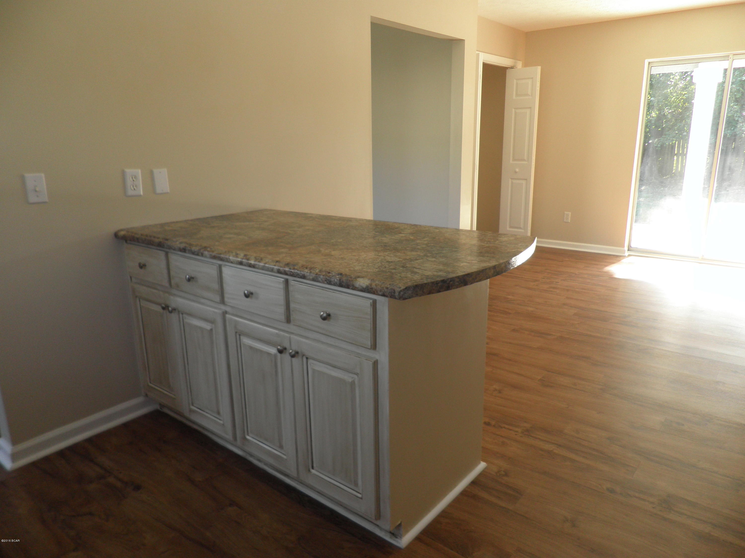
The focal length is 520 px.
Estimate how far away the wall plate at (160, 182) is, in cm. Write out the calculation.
Opposite edges: (159, 168), (162, 193)
Real size: about 11.7 cm
Size in pixels = sqrt((162 - 159)^2 + (193 - 168)^2) = 25 px
Distance from the camera = focal length * real size / size in pixels = 520 * 11.7 / 25 = 243.4 cm
